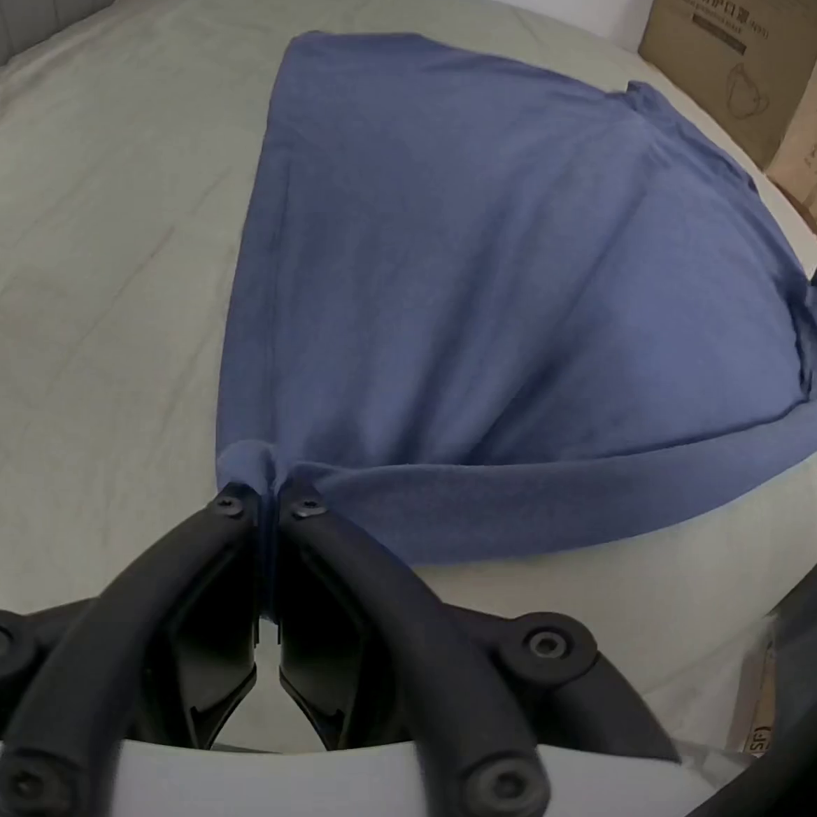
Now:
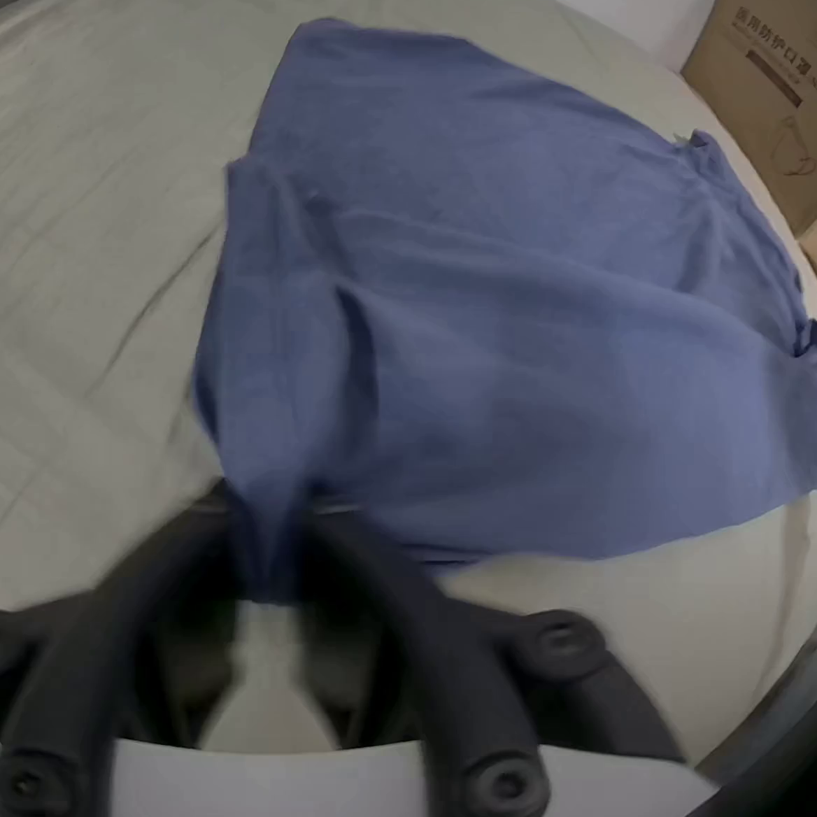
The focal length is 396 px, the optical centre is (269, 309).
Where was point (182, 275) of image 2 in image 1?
[240, 166]
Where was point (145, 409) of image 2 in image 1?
[226, 226]
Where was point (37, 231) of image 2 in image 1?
[129, 158]
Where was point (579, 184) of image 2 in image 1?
[512, 113]
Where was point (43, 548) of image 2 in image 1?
[153, 311]
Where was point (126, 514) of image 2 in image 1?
[218, 279]
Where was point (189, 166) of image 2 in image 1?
[233, 118]
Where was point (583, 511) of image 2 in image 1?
[542, 271]
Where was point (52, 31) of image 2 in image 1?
[95, 56]
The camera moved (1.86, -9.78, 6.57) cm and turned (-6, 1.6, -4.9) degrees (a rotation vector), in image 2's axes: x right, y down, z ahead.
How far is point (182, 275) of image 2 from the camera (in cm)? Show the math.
In image 1: (240, 166)
Lens distortion: small
With the camera's turn undone = (240, 166) rotated by (6, -1.6, 4.9) degrees = (242, 114)
Parallax in y = 114 - 275 = -161 px
Pixels from centre = 114 - 309 = -195 px
Depth = (focal length × move down - pixels from centre × move ahead) / parallax = (396 × (-9.78) - (-195) × 6.57) / (-161) = (-3872.88 - (-1281.15)) / (-161) = -2591.73 / (-161) = 16.1 cm
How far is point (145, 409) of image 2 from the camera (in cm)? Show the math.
In image 1: (226, 226)
Lens distortion: small
With the camera's turn undone = (226, 226) rotated by (6, -1.6, 4.9) degrees = (223, 177)
Parallax in y = 177 - 409 = -232 px
Pixels from centre = 177 - 309 = -132 px
Depth = (focal length × move down - pixels from centre × move ahead) / parallax = (396 × (-9.78) - (-132) × 6.57) / (-232) = (-3872.88 - (-867.24)) / (-232) = -3005.64 / (-232) = 13.0 cm
